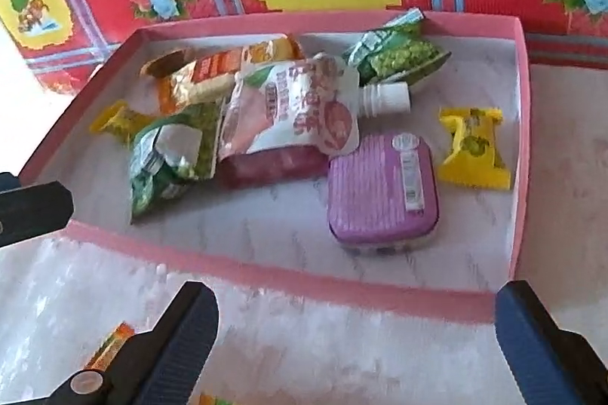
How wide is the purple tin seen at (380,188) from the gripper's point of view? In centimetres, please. 4.7
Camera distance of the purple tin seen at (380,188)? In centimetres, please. 19.8
